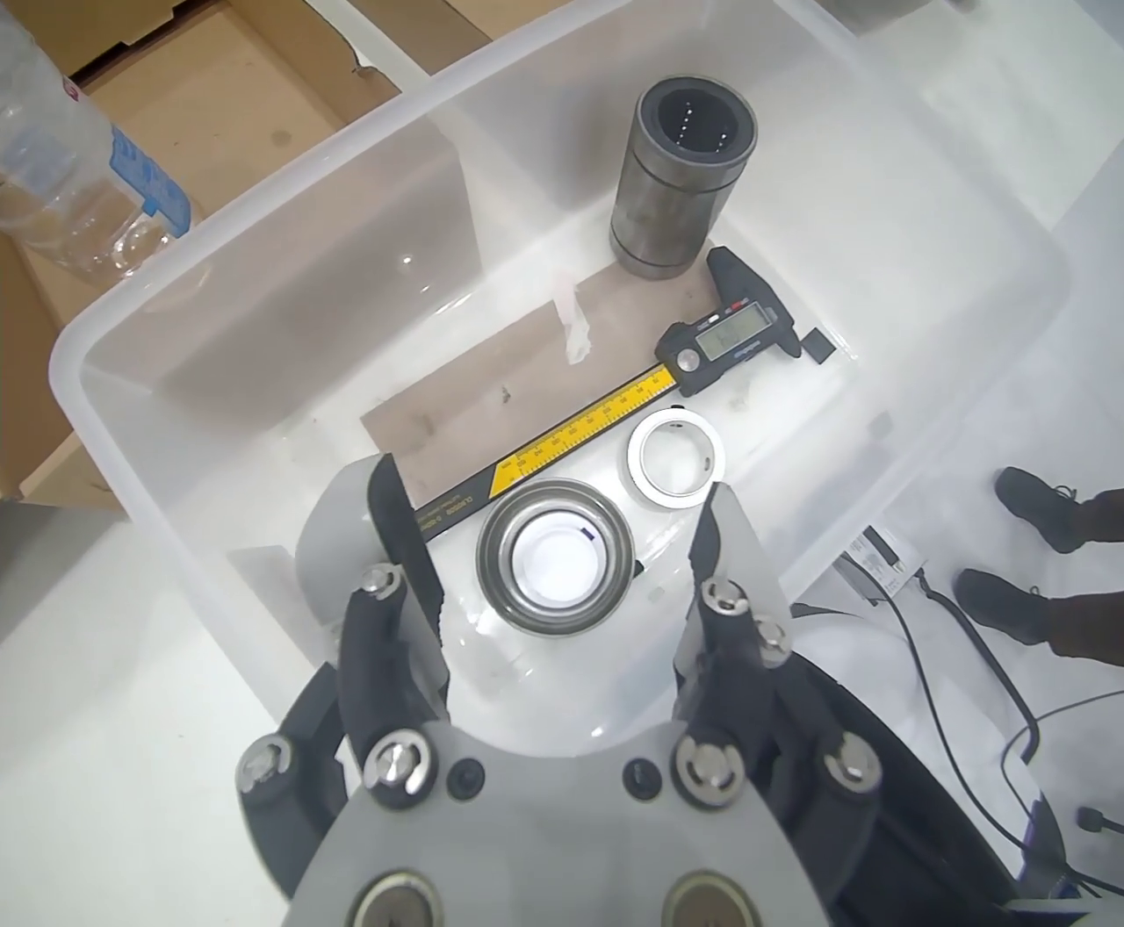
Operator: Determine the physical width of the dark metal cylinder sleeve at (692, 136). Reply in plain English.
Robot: The estimated width of the dark metal cylinder sleeve at (692, 136) is 1.9 in.
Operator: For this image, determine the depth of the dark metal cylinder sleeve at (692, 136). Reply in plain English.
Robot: The dark metal cylinder sleeve at (692, 136) is at a depth of 6.9 in.
